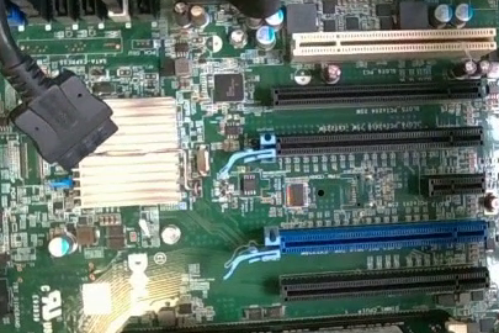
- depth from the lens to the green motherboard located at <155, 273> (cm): 20.9
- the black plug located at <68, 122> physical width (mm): 24
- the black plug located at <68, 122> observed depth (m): 0.141
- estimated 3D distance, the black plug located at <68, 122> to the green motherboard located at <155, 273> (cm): 9.0
